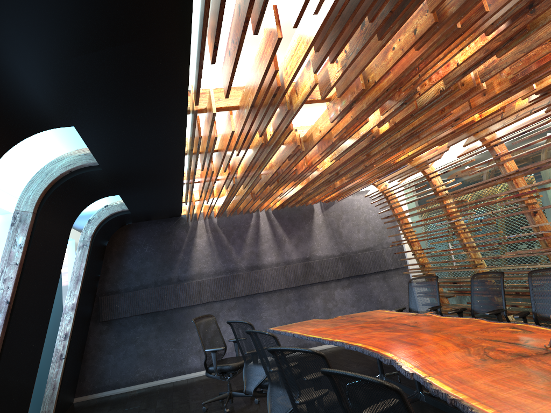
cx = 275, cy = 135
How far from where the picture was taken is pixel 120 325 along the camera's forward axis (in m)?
9.00

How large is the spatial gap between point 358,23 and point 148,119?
6.57ft

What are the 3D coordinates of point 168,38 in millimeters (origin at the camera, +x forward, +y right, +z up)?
(2635, -596, 544)

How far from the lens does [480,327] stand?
15.8ft

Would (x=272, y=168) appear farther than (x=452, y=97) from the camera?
Yes

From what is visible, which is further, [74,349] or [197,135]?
[74,349]

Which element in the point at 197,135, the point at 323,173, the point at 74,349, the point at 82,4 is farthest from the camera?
the point at 74,349

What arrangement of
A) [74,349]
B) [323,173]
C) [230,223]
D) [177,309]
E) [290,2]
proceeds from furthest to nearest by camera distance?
1. [230,223]
2. [177,309]
3. [74,349]
4. [323,173]
5. [290,2]

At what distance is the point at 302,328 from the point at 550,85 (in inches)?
185

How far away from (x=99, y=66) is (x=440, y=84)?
8.93 feet

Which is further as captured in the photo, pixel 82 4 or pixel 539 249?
pixel 539 249

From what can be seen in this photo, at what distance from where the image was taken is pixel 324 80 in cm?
355

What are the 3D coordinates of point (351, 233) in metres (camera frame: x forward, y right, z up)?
(10.42, 1.68, -2.16)

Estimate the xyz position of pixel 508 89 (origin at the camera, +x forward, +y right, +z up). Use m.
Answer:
(4.28, 2.11, 0.42)

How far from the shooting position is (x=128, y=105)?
11.3 ft

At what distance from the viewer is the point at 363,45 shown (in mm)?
2833

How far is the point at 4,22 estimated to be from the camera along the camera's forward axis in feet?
7.37

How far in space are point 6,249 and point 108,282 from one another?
4.97m

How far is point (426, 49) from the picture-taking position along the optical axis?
304 centimetres

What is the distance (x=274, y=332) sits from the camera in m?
7.21

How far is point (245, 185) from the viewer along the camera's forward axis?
6.80 m

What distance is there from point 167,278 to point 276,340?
5.92m

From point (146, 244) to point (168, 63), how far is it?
7.37 metres
